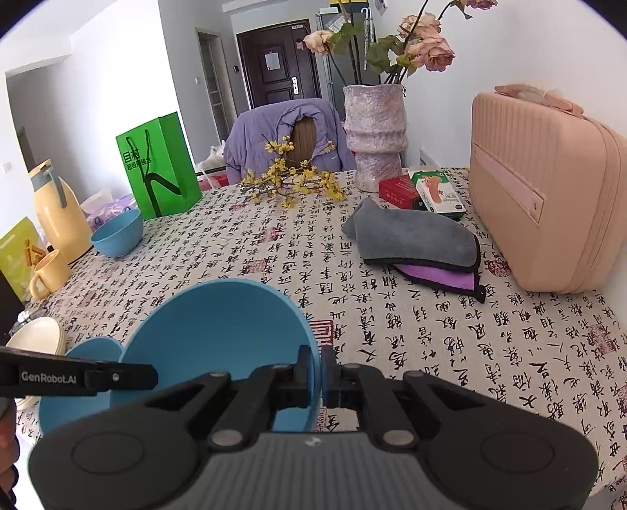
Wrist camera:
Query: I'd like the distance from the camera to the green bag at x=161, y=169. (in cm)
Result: 64.1 centimeters
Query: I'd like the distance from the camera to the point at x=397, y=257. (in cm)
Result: 36.9 centimeters
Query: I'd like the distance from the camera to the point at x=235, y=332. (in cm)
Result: 19.0 centimeters
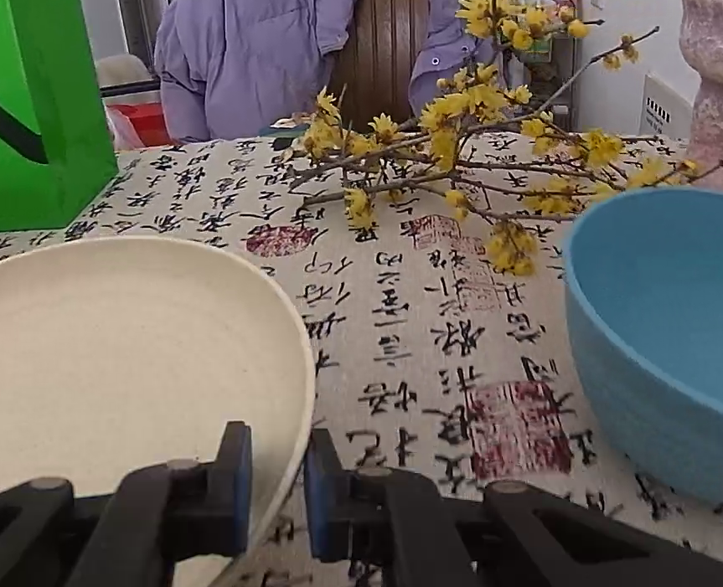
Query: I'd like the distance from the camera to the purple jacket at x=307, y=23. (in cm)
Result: 94.5 centimeters
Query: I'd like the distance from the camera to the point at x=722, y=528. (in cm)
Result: 19.1 centimeters
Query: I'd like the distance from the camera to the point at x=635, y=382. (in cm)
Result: 17.0 centimeters
